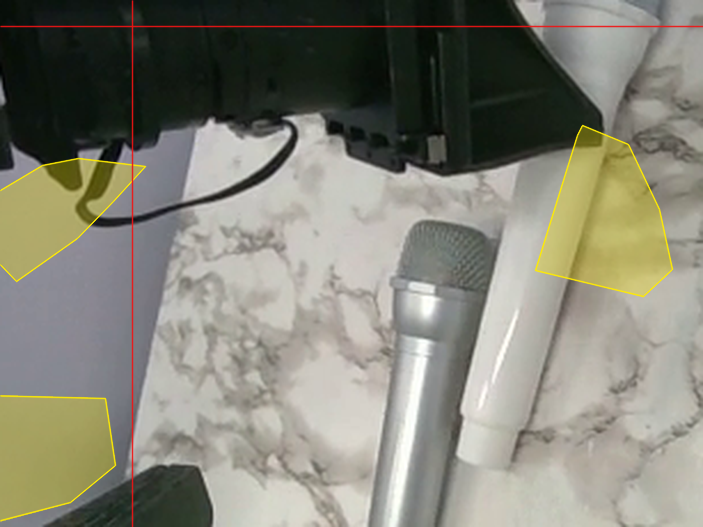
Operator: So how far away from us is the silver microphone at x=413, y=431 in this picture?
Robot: 0.43 m
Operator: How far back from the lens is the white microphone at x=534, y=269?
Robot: 0.39 m
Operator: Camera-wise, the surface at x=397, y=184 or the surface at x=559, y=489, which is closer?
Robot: the surface at x=559, y=489
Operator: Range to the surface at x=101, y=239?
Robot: 0.79 m
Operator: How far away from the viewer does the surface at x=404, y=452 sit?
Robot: 0.43 m
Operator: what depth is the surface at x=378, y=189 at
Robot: 0.54 m
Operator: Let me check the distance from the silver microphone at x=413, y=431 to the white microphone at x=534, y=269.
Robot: 0.10 m
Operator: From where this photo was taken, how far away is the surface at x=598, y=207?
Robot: 0.40 m
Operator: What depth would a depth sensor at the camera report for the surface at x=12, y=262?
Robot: 0.75 m
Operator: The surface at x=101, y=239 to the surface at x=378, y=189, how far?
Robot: 0.33 m
